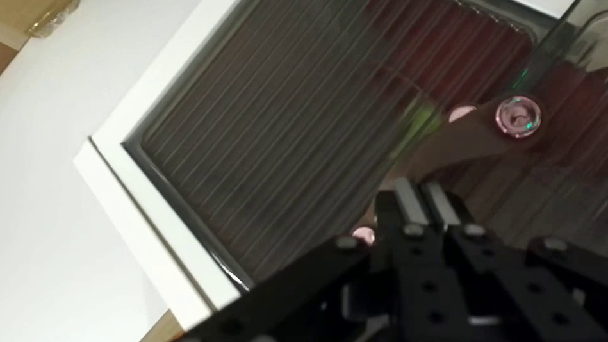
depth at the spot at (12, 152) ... 84.9 centimeters
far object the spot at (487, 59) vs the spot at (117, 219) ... The spot at (117, 219)
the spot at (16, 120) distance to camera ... 87.4 centimeters
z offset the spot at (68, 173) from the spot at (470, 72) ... 53.9 centimeters
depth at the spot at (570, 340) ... 7.9 centimeters
